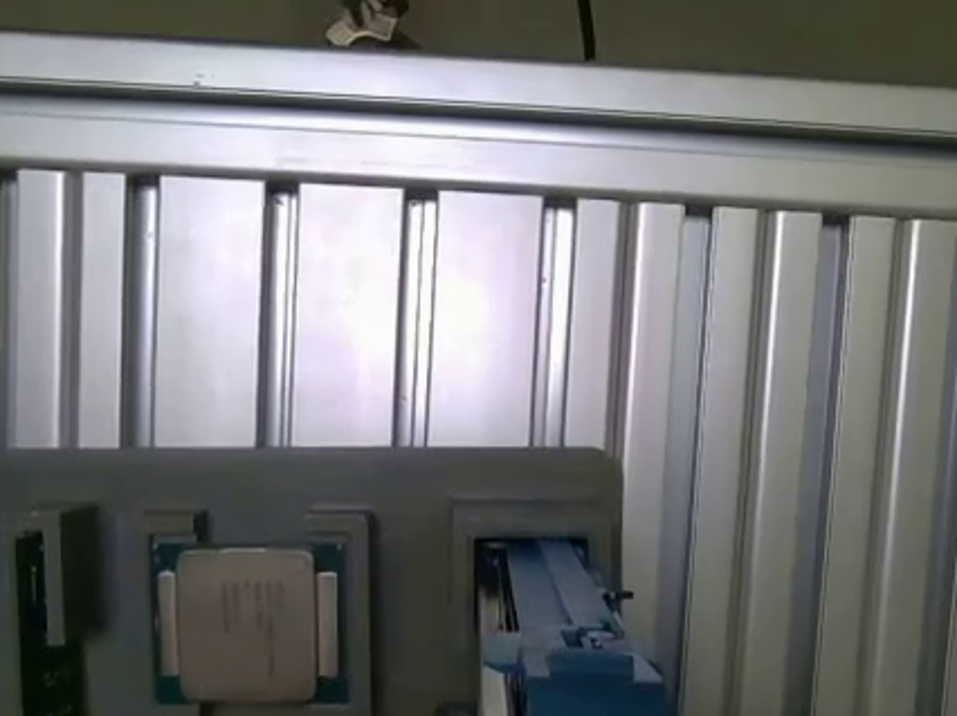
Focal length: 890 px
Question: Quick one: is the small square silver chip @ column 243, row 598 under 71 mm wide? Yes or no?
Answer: Yes.

